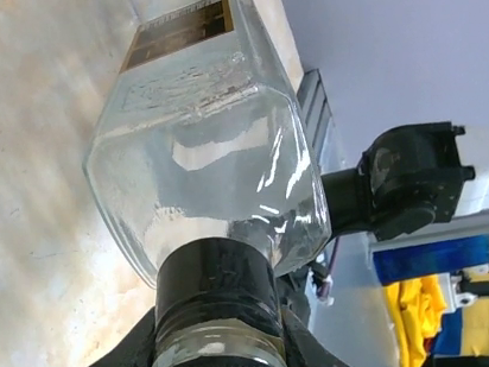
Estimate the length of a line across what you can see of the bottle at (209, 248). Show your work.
Actual span: about 6.0 cm
Opposite edges: (132, 263), (329, 226)
Apparent span = sqrt((329 - 132)^2 + (263 - 226)^2) = 200 px
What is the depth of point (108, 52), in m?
0.263
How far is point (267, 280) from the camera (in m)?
0.118
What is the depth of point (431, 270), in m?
0.883
